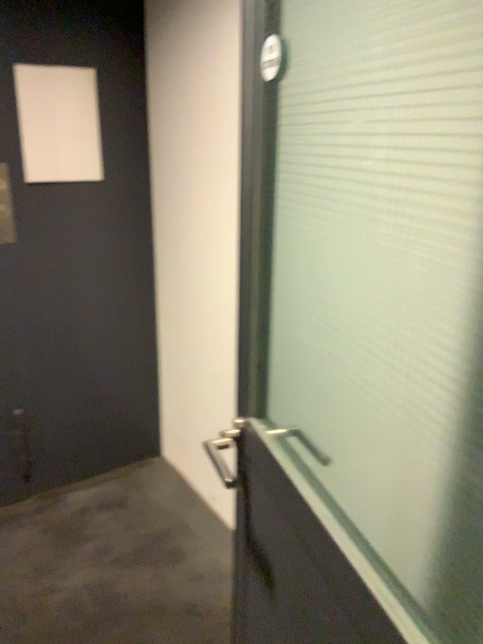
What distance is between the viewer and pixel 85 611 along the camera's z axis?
6.14ft

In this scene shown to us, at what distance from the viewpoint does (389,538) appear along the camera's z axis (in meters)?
0.68

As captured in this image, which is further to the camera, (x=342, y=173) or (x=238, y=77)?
(x=238, y=77)

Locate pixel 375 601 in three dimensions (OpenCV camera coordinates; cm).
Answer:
(17, 36, 67)

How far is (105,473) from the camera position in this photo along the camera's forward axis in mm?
2629

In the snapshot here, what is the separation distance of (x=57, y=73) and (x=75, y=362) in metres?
1.18

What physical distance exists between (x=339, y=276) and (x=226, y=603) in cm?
162

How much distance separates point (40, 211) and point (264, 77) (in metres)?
1.61

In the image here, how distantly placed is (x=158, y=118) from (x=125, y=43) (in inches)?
11.8

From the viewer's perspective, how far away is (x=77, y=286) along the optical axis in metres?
2.33

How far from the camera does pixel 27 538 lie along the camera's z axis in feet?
7.24

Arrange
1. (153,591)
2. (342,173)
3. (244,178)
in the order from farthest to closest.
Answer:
(153,591), (244,178), (342,173)

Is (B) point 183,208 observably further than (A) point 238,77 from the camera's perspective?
Yes

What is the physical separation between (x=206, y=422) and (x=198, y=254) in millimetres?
731

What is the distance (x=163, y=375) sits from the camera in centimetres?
259

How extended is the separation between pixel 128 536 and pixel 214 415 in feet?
1.97

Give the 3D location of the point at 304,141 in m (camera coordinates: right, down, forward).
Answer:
(0.09, -0.24, 0.74)

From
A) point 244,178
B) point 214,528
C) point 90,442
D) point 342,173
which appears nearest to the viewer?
point 342,173

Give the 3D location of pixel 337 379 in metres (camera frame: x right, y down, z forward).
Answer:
(0.13, 0.09, 0.73)

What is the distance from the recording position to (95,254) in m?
2.34

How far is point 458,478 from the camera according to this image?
53 centimetres

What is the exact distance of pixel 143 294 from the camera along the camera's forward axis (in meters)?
2.51

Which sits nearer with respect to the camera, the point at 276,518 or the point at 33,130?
the point at 276,518
